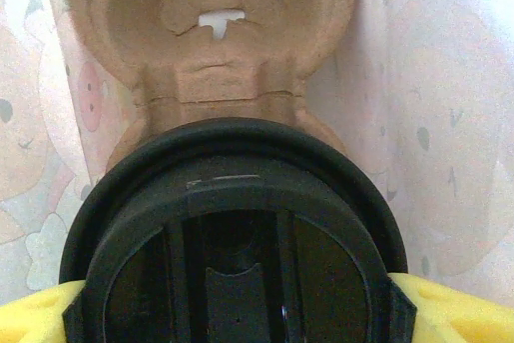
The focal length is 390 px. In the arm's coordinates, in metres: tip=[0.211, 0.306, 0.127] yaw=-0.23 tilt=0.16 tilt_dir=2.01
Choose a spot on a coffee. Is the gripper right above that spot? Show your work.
Coffee: pixel (238, 235)
Where the gripper would land: (237, 298)
Error right in the image ~ 0.002 m
Error up in the image ~ 0.020 m
Image right, in the arm's axes = (cos(yaw), sin(yaw)) = (cos(-0.23), sin(-0.23)) = (0.974, -0.228)
Image up, in the arm's axes = (-sin(yaw), cos(yaw)) = (0.228, 0.974)
Move = error right * image right + error up * image up = 0.002 * (0.974, -0.228) + 0.020 * (0.228, 0.974) = (0.007, 0.019) m
New position = tip + move = (0.211, 0.306) + (0.007, 0.019) = (0.218, 0.325) m
Distance to move = sqrt(0.007**2 + 0.019**2) = 0.02025 m
Lined up (within 0.02 m)? 0.02025 >= 0.02, so no
